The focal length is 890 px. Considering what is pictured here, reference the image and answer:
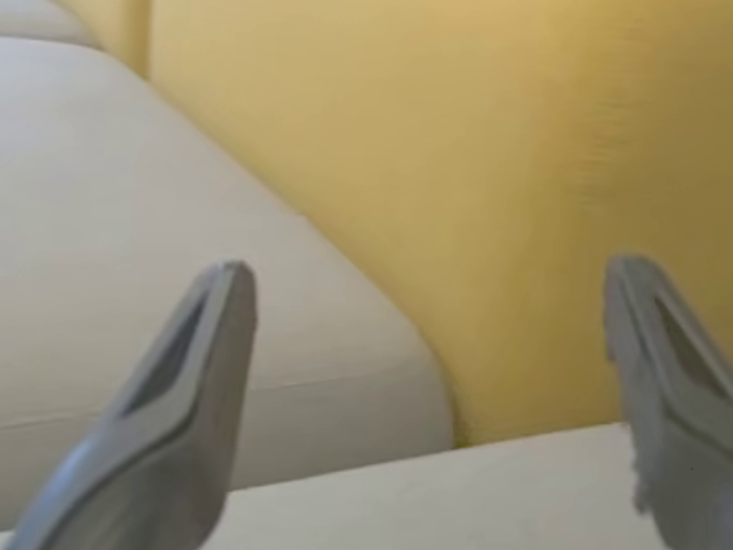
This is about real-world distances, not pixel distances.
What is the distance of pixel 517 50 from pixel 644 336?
1.938 ft

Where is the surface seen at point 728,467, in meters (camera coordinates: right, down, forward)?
(0.031, 0.016, 0.075)

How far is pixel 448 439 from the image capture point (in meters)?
0.718

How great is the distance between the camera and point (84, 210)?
0.761 metres

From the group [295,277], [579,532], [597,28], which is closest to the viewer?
[579,532]

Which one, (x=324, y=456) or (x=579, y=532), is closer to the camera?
(x=579, y=532)

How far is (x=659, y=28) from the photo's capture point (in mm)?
587

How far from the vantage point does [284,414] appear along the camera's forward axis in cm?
60.8

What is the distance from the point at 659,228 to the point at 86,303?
1.338 feet

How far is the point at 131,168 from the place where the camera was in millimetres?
892

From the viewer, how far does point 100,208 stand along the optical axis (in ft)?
2.549

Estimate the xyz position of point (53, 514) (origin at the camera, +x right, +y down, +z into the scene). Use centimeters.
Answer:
(-2.5, 1.9, 7.3)

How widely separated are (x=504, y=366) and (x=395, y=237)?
0.551ft

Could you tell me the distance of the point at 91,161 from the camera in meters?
0.889

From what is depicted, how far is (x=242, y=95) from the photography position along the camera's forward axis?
112.5 centimetres

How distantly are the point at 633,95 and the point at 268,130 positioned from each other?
54.6 centimetres

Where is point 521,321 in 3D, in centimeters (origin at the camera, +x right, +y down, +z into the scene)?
(11.7, 3.5, 67.0)

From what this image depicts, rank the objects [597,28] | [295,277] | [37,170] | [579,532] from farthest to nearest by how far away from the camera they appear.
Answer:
[37,170] → [295,277] → [597,28] → [579,532]

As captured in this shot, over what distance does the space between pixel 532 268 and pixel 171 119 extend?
2.100ft

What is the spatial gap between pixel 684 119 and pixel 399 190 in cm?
26.6

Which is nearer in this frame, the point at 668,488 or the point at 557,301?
the point at 668,488

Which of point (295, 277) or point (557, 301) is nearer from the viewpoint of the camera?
point (557, 301)

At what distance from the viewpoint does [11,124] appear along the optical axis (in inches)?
37.88
